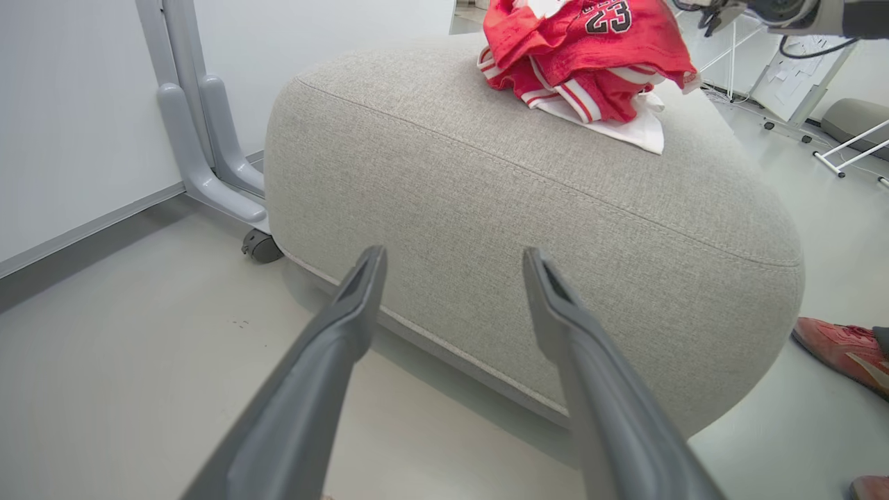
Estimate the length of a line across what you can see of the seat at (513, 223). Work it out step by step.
Physical size ≈ 50.0 cm
Edges: (265, 165), (803, 291)
Size in pixels = √((803 - 265)² + (291 - 165)²) = 553 px
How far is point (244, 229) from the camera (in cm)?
59.4
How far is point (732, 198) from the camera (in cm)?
26.4
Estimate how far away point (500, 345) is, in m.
0.329
